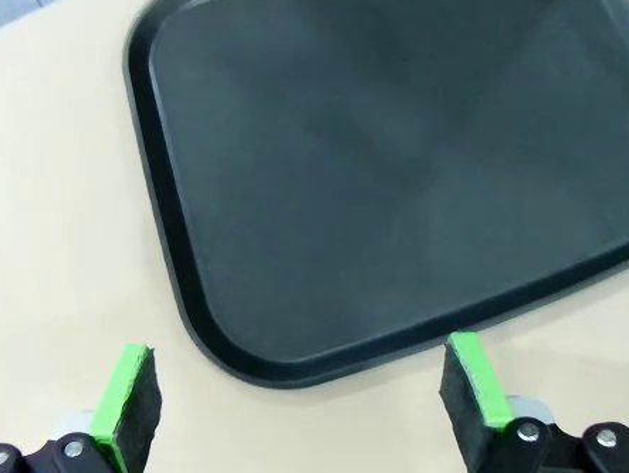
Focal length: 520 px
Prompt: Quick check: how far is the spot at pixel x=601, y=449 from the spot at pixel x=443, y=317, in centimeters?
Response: 19.0 centimeters

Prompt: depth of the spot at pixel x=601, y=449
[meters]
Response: 0.085 meters

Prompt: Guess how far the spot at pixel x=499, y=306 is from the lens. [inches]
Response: 10.6 inches

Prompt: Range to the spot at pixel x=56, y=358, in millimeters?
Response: 284 millimeters

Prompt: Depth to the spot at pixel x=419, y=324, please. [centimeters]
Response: 27.5 centimeters

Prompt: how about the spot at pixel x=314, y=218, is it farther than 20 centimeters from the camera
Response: Yes

